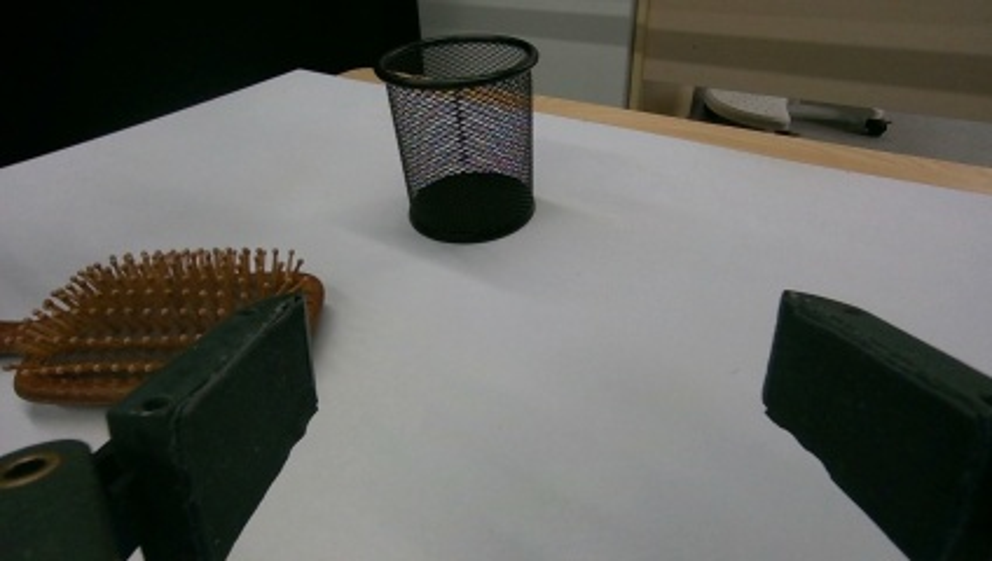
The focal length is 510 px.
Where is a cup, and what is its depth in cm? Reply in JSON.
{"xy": [464, 134], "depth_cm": 26.5}
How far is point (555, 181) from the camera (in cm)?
36.2
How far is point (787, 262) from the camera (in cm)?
27.0
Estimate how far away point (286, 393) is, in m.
0.080
